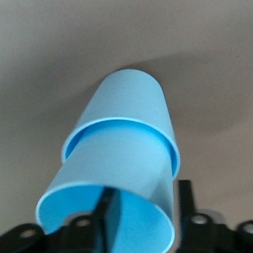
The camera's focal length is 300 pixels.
Relative to the gripper, the held cup at pixel (x=122, y=188) is on the left.
